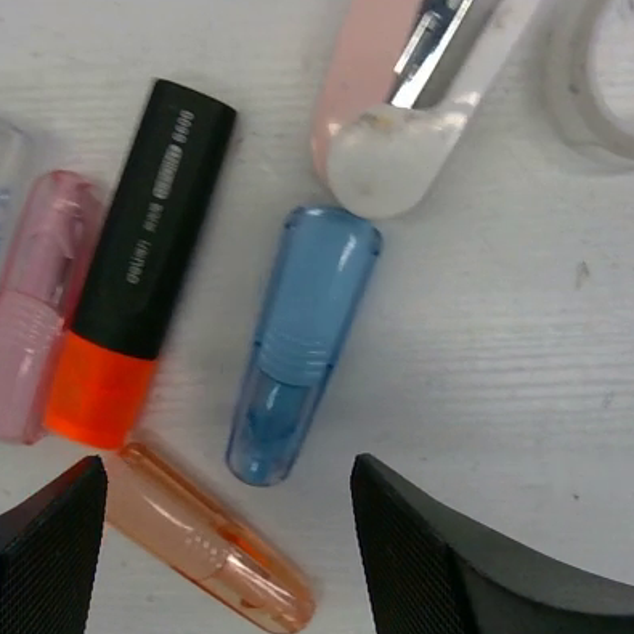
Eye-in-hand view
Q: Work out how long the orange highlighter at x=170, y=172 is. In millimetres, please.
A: 104 millimetres
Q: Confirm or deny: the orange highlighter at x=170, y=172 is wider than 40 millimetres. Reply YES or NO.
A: NO
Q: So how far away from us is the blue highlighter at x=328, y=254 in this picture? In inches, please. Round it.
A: 6 inches
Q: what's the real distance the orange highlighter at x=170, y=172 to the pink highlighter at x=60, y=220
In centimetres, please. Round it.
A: 4 centimetres
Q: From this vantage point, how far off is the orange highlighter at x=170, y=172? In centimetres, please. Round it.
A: 17 centimetres
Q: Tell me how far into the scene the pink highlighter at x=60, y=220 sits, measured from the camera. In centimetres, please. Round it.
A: 18 centimetres
